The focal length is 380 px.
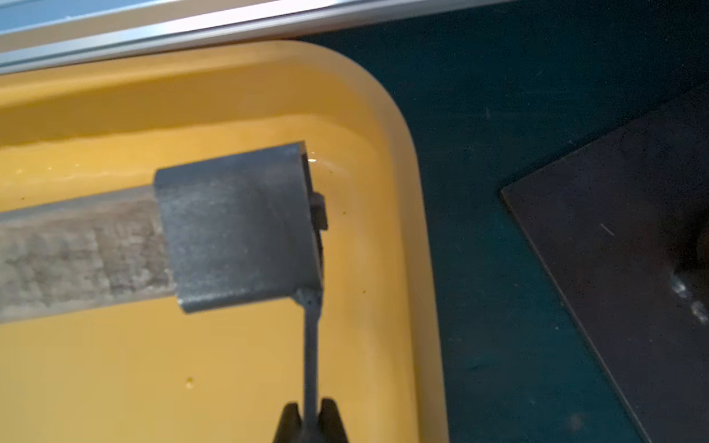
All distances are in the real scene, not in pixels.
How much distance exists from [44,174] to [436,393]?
22.6cm

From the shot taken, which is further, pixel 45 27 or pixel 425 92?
pixel 425 92

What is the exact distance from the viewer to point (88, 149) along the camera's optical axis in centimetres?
18.5

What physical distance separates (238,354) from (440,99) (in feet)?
0.513

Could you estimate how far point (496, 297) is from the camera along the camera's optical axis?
18.5cm

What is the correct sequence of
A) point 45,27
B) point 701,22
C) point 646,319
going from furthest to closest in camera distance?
1. point 701,22
2. point 646,319
3. point 45,27

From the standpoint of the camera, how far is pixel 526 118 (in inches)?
7.75

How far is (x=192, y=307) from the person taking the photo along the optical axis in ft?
0.263

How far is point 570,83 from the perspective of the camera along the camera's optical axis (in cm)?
19.9

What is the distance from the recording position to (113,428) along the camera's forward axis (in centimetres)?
18.1

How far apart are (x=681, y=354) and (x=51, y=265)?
225 millimetres

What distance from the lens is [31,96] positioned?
0.150 m

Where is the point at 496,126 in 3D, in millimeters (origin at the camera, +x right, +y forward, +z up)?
(67, 198, 43)

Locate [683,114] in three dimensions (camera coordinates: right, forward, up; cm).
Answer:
(14.3, 19.2, 4.4)

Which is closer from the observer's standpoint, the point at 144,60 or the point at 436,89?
the point at 144,60

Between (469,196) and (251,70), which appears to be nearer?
(251,70)

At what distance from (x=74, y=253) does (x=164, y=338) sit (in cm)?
12.5

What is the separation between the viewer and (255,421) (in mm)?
179

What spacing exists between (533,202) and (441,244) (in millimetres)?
44

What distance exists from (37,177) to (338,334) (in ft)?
0.616

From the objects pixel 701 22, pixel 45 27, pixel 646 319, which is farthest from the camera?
pixel 701 22

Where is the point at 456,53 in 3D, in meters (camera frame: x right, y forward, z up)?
(0.050, 0.205, 0.080)

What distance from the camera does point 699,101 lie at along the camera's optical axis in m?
0.192
